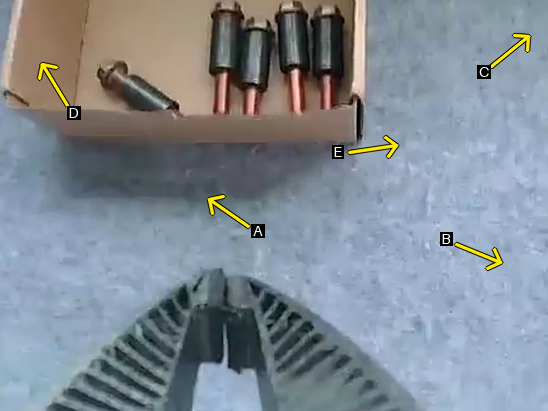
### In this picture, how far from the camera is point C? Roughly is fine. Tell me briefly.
Its depth is about 32 cm.

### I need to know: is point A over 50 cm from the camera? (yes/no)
No

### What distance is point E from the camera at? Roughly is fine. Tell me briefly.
Looks like 32 cm.

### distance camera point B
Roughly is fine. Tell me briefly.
About 30 cm from the camera.

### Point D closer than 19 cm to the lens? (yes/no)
No

